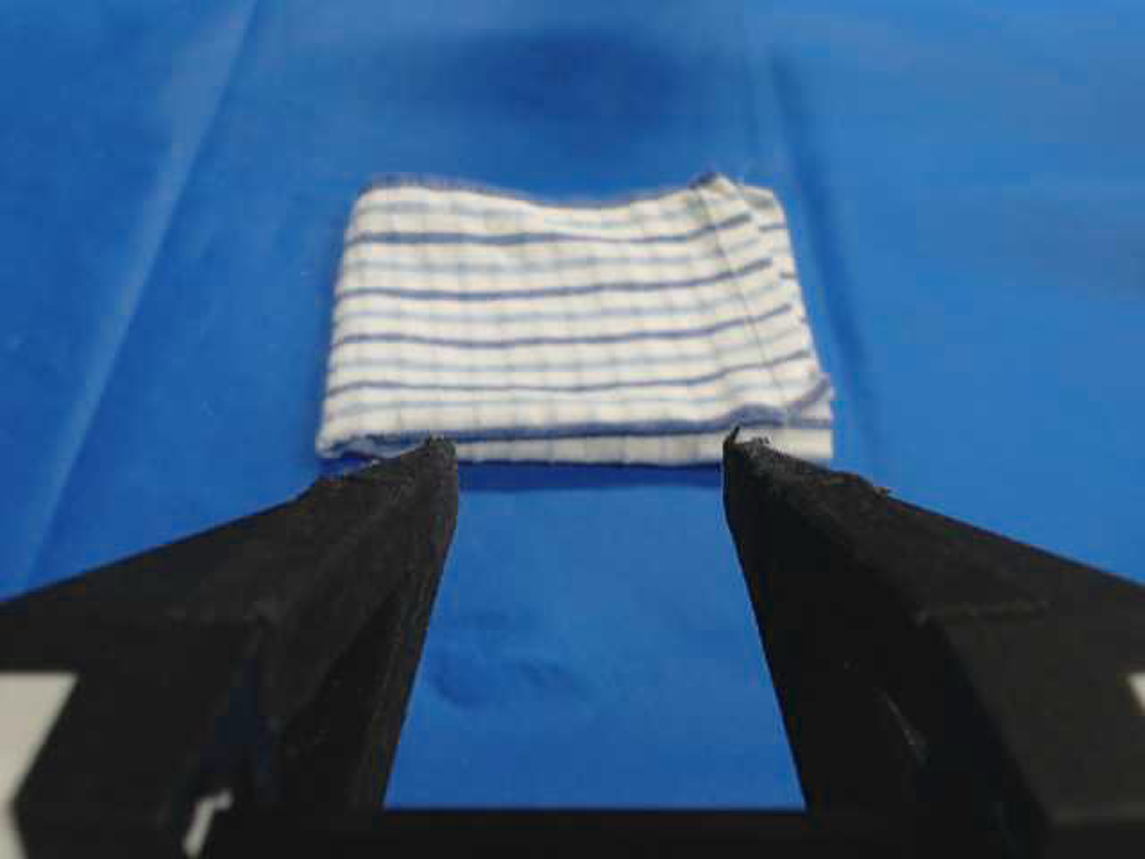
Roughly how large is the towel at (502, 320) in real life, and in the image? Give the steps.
True span: about 18.3 cm
Opposite edges: (333, 320), (807, 320)
Apparent span = 807 - 333 = 474 px
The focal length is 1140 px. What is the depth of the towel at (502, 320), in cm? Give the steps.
Depth = focal length * true span / apparent span = 1140 * 18.3 / 474 = 44.0 cm
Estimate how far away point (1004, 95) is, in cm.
56.8
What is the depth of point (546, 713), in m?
0.34
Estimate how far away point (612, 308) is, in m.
0.45
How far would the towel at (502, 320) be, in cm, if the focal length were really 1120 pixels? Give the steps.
Depth = focal length * true span / apparent span = 1120 * 18.3 / 474 = 43.2 cm
